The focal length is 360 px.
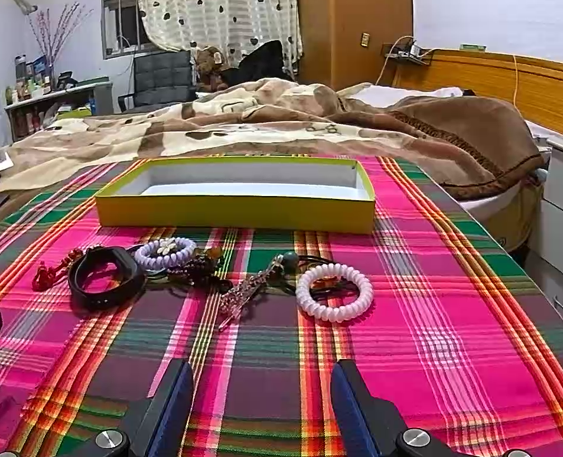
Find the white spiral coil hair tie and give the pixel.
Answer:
(334,292)

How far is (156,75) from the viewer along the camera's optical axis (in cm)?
246.6

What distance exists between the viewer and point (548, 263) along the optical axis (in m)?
0.772

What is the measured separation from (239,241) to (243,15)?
2.791 metres

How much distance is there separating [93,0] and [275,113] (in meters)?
2.242

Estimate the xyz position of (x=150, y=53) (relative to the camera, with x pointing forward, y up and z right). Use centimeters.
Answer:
(248.9, 140.5, -98.3)

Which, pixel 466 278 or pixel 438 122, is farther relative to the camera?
pixel 438 122

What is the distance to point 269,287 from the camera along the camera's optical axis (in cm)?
25.6

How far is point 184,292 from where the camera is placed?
0.250 meters

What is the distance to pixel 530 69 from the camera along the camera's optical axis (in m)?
1.096

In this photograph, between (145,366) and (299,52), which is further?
(299,52)

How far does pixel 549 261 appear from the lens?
759 mm

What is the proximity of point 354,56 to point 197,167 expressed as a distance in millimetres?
1933

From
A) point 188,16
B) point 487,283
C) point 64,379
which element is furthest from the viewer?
point 188,16

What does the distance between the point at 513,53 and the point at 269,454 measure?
176.5 centimetres

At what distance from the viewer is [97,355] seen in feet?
0.612

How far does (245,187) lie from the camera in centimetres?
45.3

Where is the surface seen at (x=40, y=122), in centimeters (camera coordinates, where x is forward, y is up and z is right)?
(219.0, 85.4, -175.0)
